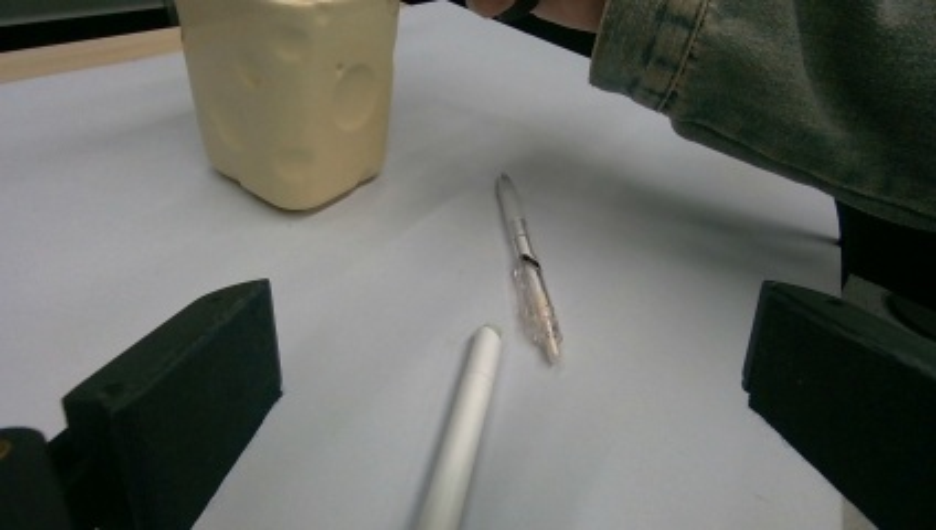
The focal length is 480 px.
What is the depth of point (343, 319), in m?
0.222
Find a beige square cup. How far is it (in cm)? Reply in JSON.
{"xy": [288, 58], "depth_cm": 20.1}
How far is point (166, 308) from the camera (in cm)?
20.7
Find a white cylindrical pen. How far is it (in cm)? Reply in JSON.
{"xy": [453, 489], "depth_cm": 16.6}
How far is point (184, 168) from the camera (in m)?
0.274
